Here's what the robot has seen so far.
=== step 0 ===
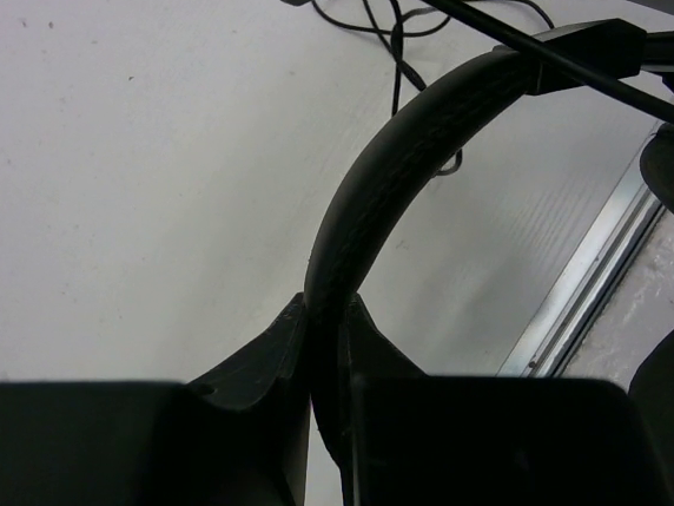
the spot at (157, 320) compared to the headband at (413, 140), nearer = The headband at (413, 140).
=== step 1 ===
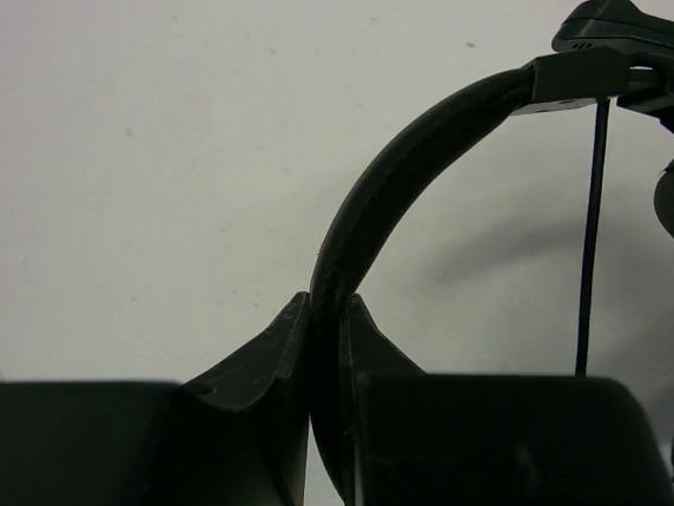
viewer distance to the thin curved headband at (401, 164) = 4.4 inches.
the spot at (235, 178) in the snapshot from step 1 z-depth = 12.8 inches.
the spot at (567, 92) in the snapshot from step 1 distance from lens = 4.4 inches.
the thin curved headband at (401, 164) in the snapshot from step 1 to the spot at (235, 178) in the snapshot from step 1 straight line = 9.1 inches.
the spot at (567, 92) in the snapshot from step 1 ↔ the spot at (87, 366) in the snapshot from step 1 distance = 14.3 inches.
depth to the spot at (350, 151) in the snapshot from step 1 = 11.6 inches.
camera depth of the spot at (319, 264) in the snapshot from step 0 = 4.6 inches.
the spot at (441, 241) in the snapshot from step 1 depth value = 10.4 inches.
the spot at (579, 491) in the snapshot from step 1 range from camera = 1.1 inches.
